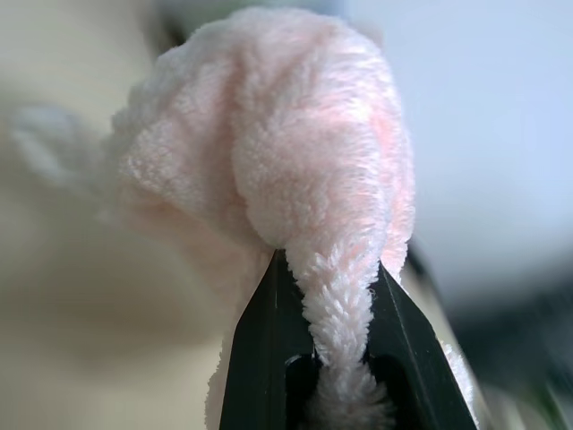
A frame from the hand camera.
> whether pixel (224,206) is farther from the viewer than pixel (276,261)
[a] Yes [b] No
a
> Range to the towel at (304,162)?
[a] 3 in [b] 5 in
a
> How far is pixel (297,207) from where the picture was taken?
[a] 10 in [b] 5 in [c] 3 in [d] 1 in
c
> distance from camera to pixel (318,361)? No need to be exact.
2 in
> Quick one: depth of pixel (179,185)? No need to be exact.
4 in
